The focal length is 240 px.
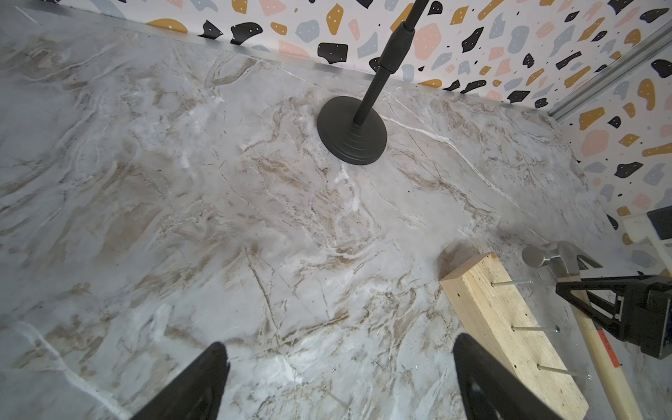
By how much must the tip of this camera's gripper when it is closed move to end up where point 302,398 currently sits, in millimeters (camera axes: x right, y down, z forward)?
(-28, 112, 134)

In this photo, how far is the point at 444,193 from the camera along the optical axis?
15.23 inches

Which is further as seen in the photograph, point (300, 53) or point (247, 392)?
point (300, 53)

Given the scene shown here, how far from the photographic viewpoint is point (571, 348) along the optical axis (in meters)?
0.359

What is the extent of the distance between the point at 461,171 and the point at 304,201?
0.296m

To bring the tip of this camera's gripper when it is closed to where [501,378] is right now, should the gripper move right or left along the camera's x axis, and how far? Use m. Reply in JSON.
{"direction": "right", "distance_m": 0.051}

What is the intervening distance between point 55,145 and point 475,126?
0.635 meters

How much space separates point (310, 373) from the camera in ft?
0.781

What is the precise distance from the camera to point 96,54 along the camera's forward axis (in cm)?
28.4

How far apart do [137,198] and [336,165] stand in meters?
0.233

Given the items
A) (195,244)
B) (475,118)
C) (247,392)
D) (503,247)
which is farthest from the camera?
(475,118)

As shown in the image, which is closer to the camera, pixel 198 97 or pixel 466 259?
pixel 198 97

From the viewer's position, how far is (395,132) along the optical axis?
1.321 ft

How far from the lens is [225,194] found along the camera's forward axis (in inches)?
10.78

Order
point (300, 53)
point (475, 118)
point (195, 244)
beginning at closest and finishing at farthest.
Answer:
point (195, 244) → point (300, 53) → point (475, 118)

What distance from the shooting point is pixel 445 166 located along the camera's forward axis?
41.1 cm

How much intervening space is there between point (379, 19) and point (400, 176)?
0.816ft

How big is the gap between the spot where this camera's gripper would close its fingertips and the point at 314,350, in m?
0.171

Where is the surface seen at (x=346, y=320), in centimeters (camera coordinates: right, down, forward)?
(1.6, 10.8, 26.7)

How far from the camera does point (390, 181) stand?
0.359 metres

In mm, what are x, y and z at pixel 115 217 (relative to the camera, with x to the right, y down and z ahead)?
(-213, -1, 232)

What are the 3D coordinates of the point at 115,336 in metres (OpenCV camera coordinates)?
(-0.186, 0.095, 0.202)

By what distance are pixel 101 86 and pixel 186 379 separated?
0.351 m

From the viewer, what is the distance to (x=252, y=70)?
34.9cm

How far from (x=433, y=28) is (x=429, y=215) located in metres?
0.320

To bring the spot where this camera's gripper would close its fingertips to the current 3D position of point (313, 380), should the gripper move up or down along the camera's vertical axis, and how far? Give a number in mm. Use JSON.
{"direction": "down", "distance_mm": 102}

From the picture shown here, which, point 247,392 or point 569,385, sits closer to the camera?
point 247,392
